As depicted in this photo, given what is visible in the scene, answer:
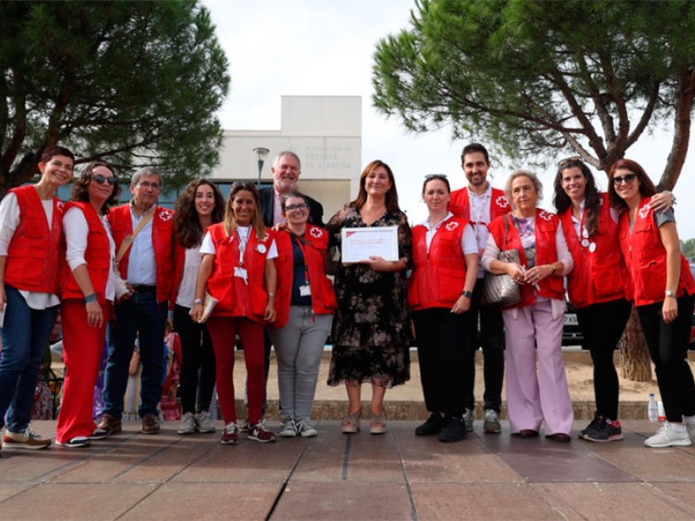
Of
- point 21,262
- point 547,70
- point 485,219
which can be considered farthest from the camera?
point 547,70

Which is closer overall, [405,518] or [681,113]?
[405,518]

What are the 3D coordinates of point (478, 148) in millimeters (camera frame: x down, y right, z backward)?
(-834, 976, -4394)

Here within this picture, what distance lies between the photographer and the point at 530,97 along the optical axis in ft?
26.8

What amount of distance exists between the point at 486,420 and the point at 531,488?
1.43 meters

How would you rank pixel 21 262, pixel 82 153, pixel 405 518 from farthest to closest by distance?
pixel 82 153 → pixel 21 262 → pixel 405 518

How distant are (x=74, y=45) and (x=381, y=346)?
607cm

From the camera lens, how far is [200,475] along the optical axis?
299 cm

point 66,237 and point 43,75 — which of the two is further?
point 43,75

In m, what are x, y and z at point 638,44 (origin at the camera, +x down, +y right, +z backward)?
(-2.38, 3.21, -6.50)

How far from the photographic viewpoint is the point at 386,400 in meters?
6.44

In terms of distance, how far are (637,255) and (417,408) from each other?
3319 millimetres

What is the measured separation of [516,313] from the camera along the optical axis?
406 cm

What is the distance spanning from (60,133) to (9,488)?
280 inches

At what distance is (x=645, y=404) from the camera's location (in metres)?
6.08

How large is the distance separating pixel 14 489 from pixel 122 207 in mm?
2110

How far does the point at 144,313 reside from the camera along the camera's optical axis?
4137 mm

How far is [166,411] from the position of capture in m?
5.29

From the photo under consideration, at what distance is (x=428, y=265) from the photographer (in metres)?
4.01

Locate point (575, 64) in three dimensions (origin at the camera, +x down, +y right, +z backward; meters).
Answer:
(-2.39, 2.79, -7.21)

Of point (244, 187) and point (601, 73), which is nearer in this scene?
point (244, 187)

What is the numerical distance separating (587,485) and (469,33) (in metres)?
5.75

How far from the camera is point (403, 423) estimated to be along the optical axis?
15.4 feet
